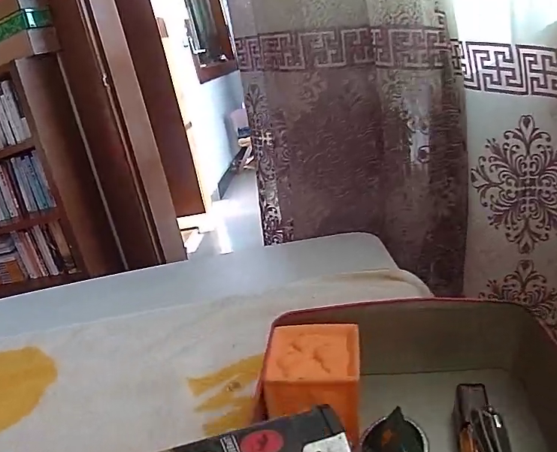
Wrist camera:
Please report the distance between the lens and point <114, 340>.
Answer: 41.0 cm
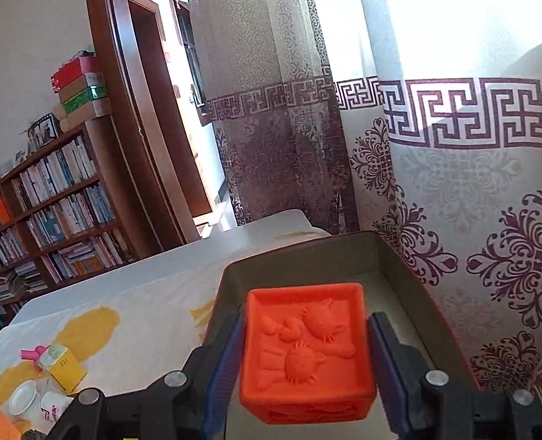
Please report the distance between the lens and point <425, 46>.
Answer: 15.6 cm
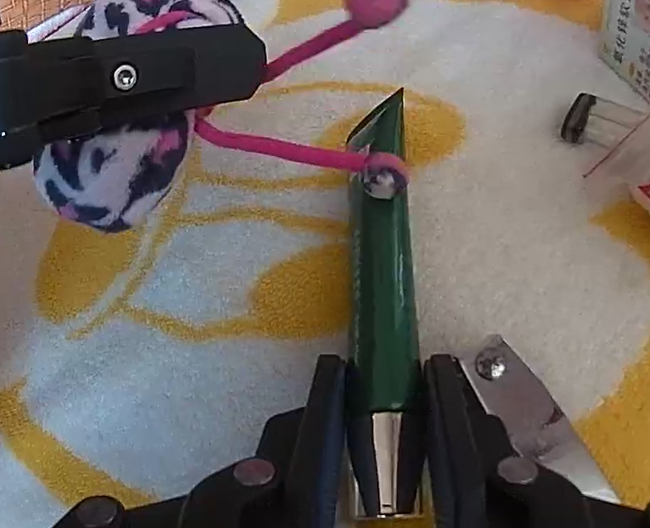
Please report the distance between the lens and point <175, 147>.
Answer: 11.5 cm
